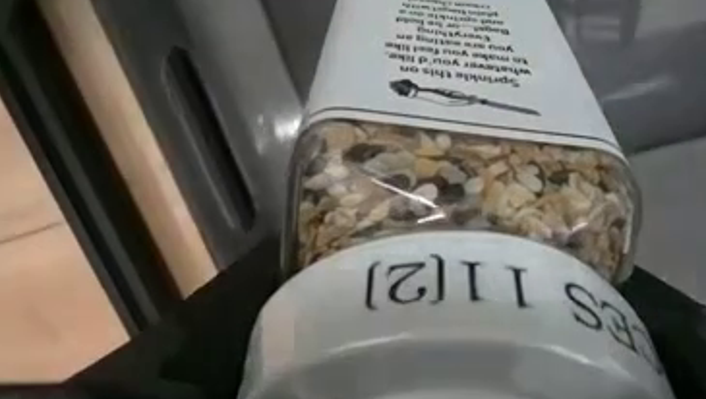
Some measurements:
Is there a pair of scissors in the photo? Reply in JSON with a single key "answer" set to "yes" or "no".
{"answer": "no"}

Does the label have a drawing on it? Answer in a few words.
Yes, it does.

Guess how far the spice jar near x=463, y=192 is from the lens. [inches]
2.7

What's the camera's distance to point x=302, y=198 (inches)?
2.9

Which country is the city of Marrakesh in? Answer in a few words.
Morocco

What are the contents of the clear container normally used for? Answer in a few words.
Seasoning food

